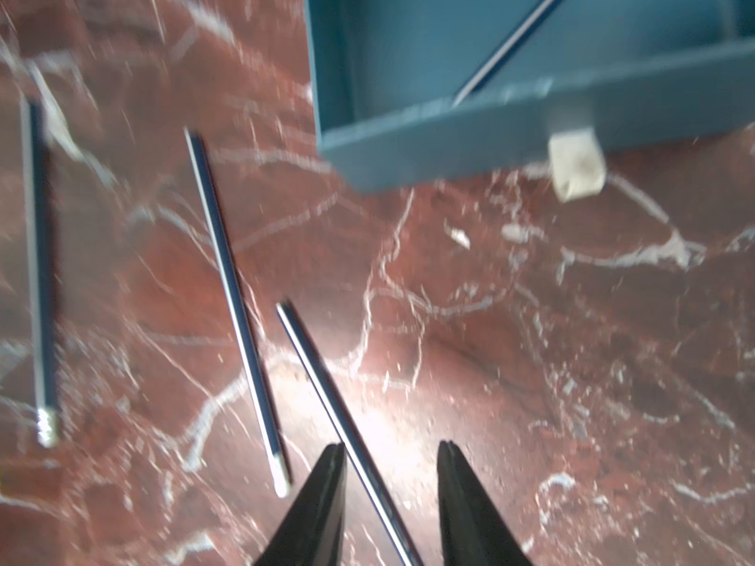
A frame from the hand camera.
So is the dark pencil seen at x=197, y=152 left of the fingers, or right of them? Left.
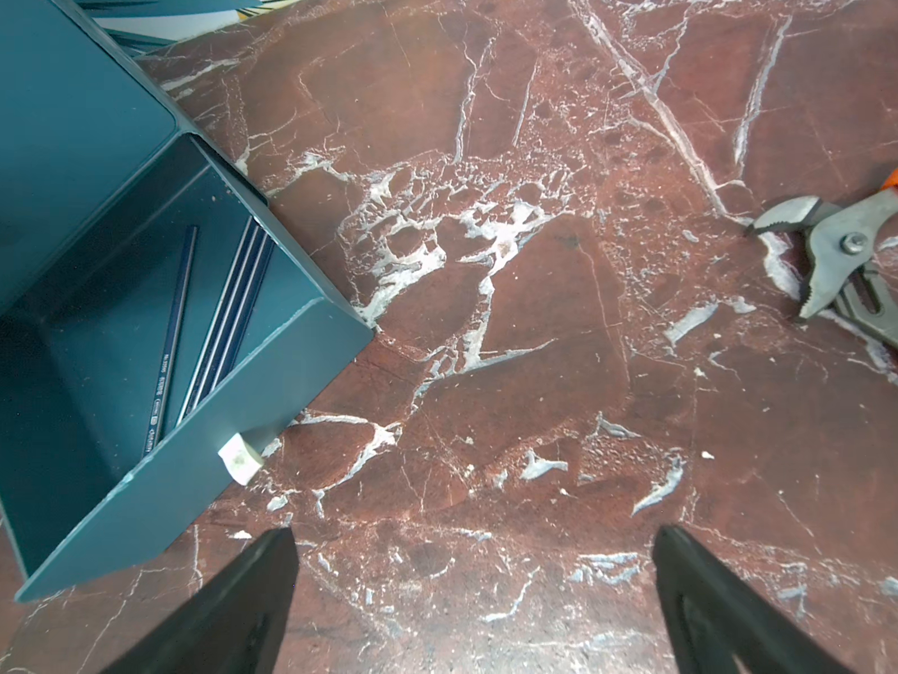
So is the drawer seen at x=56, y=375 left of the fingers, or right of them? Left.
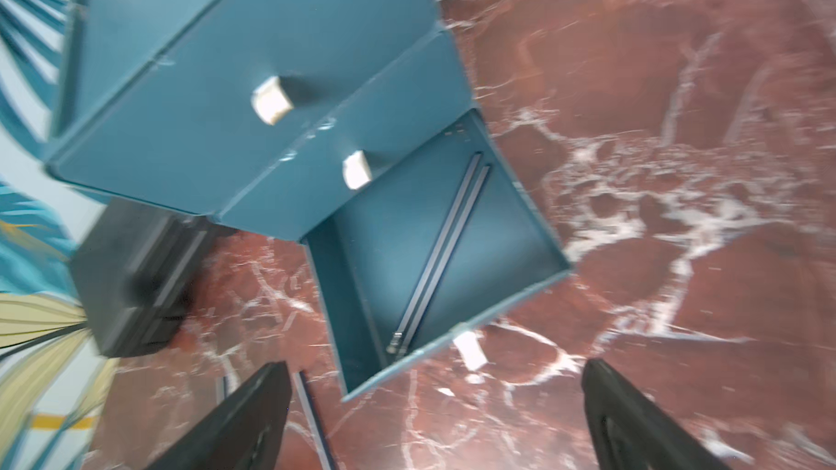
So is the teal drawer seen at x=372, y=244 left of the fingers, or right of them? Left.
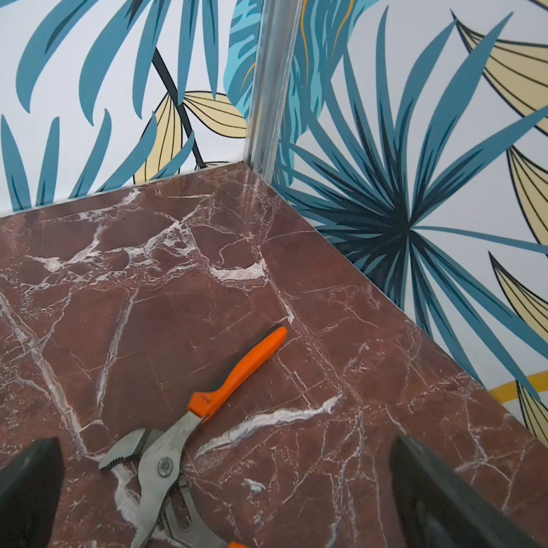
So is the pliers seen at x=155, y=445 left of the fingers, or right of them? Left.
